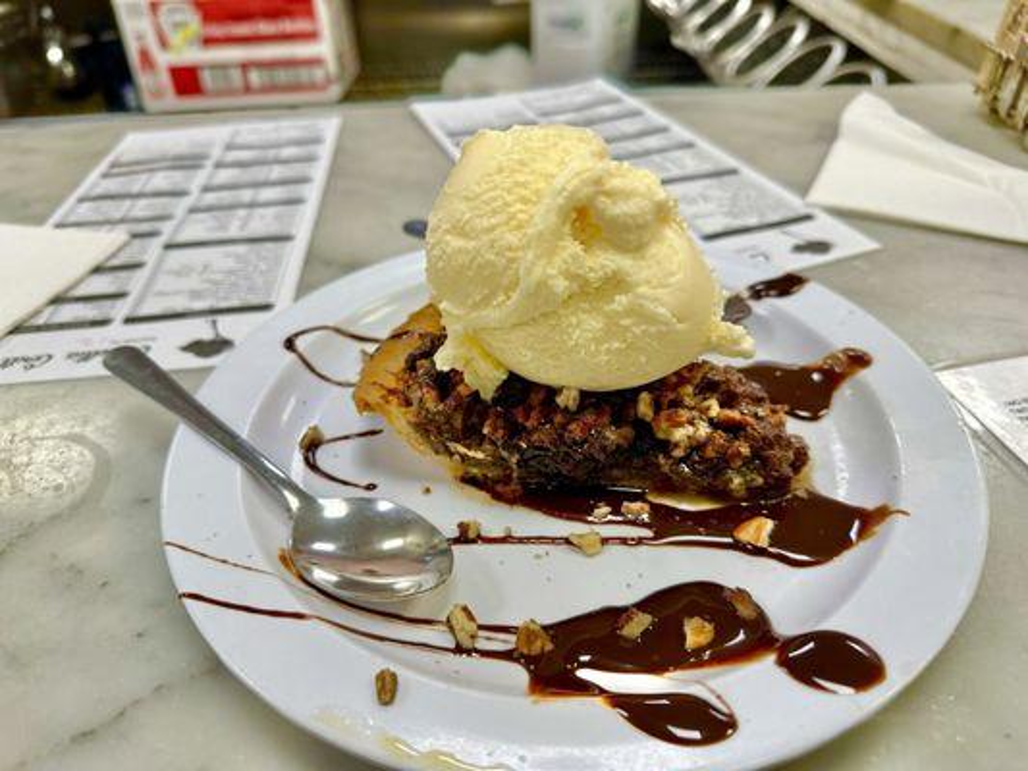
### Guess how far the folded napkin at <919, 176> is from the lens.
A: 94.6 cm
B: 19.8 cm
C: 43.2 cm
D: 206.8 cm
C: 43.2 cm

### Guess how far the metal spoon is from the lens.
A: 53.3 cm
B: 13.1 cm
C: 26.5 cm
C: 26.5 cm

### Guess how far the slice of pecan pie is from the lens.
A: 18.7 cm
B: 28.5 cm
B: 28.5 cm

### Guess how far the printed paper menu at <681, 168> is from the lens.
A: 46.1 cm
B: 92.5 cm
A: 46.1 cm

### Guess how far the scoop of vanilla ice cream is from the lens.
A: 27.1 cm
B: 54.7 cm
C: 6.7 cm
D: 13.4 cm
A: 27.1 cm

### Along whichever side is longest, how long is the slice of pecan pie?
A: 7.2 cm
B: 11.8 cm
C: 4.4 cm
B: 11.8 cm

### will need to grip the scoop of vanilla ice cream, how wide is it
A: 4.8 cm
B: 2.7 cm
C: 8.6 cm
C: 8.6 cm

